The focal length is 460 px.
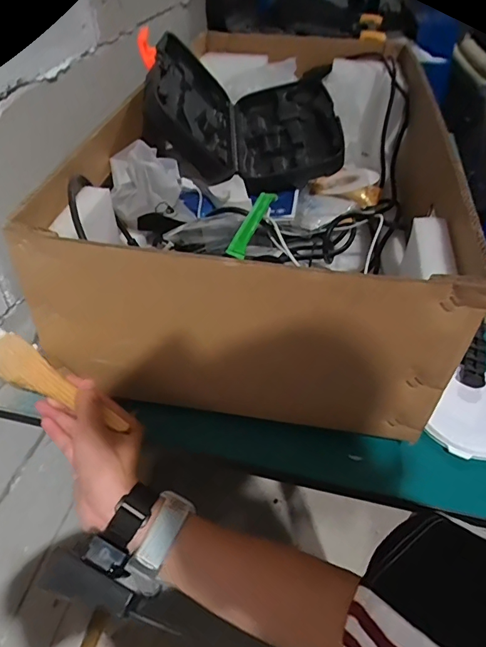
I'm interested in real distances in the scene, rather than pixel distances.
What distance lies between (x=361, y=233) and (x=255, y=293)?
417mm

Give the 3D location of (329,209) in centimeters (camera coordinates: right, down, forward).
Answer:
(12.2, -16.1, 64.1)

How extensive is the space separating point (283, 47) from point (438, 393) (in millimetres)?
800

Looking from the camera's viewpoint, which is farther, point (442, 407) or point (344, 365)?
point (442, 407)

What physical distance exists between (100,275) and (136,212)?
7.79 inches

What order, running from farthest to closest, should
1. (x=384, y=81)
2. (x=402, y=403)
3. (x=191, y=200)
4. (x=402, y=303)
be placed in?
1. (x=384, y=81)
2. (x=191, y=200)
3. (x=402, y=403)
4. (x=402, y=303)

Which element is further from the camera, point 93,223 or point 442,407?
point 442,407

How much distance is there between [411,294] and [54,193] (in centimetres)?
32.8

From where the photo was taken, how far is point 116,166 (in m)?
0.551

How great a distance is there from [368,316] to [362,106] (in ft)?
2.354

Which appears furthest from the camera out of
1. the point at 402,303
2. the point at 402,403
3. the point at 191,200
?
the point at 191,200

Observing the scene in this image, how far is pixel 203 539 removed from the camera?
38.0cm

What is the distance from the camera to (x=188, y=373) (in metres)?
0.451

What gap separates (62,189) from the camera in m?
0.436

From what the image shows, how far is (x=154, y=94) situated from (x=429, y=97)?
45.5 cm

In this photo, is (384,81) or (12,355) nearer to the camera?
(12,355)

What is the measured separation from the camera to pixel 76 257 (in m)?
0.376

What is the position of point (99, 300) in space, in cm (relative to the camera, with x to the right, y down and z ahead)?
(-12.8, -2.0, 40.9)

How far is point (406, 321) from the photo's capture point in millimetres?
355

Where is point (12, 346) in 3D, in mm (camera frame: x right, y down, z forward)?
(-235, 23, 464)

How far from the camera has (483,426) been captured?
0.501 metres

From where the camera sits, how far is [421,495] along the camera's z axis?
44.7cm

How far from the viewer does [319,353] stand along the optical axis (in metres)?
0.391
